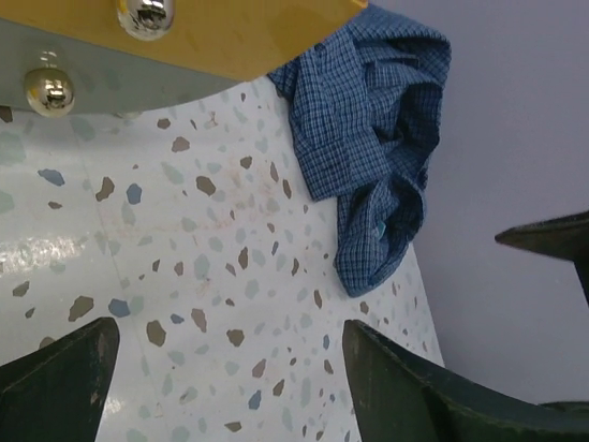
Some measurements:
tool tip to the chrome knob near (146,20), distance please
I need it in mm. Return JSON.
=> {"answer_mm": 114}
